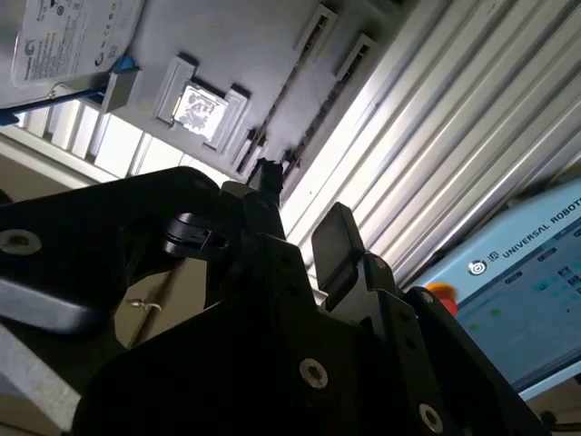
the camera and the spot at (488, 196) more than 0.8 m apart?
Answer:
No
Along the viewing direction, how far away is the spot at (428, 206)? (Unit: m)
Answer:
0.346 m
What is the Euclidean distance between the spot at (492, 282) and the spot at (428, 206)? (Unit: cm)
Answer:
9.9 cm
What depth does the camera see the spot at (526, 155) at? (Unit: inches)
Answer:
12.5 in
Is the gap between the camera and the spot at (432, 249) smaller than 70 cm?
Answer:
Yes
